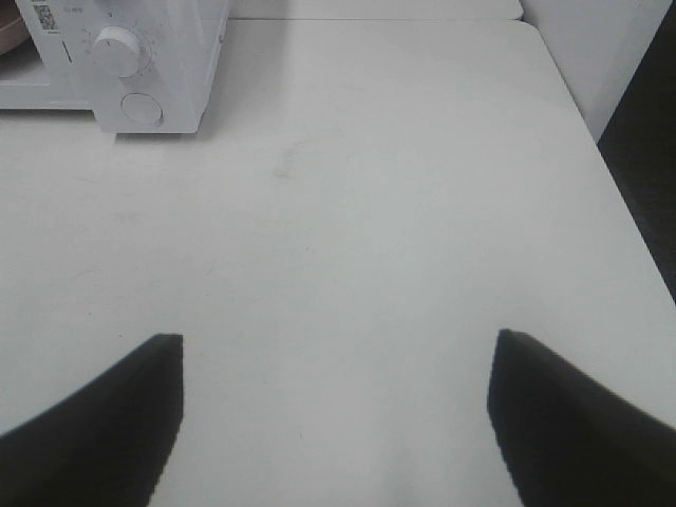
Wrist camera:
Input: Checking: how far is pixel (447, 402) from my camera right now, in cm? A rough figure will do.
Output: about 35 centimetres
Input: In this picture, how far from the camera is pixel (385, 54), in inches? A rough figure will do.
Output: about 25 inches
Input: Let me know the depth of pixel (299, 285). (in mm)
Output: about 416 millimetres
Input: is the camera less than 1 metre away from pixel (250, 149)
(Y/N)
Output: Y
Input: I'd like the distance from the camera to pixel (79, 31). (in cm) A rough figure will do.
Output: about 43 centimetres
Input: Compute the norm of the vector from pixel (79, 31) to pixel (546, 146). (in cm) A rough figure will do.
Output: about 43 centimetres
